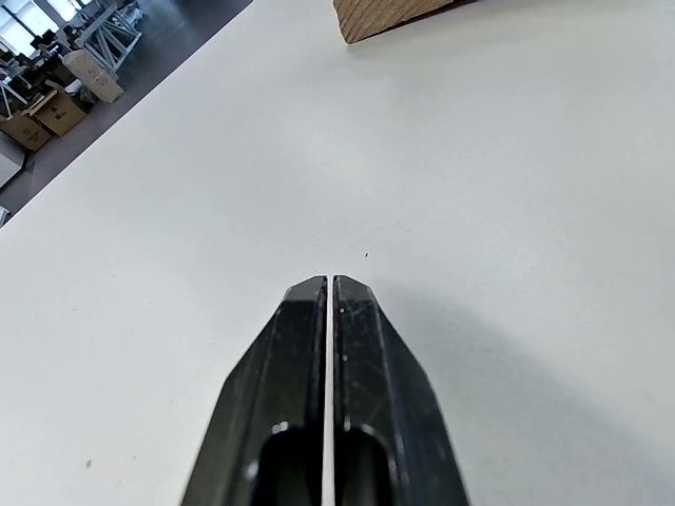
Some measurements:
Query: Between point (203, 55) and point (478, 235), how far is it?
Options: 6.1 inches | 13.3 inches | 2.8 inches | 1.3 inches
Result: 13.3 inches
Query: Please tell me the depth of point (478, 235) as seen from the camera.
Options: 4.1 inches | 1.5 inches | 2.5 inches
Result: 4.1 inches
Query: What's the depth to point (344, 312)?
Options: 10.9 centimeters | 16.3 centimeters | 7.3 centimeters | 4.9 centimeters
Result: 7.3 centimeters
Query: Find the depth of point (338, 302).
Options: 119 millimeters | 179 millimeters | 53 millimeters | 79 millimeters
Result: 79 millimeters
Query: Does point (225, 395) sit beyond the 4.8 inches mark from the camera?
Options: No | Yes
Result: No
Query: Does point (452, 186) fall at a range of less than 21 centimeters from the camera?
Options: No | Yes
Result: Yes
